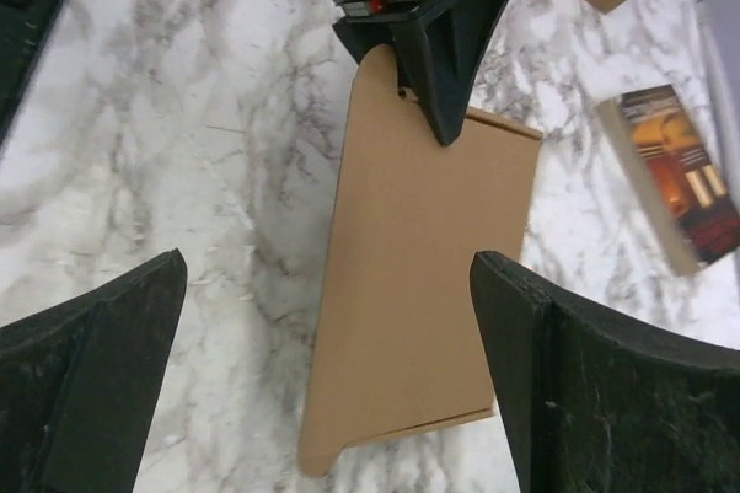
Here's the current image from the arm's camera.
Q: Which way must you shift to be aligned with the box @ column 400, row 369: left or right?
A: Right.
Q: The box @ column 400, row 369 — how far ahead of the fingertips along the approach axis? Spell it out.
A: Two centimetres.
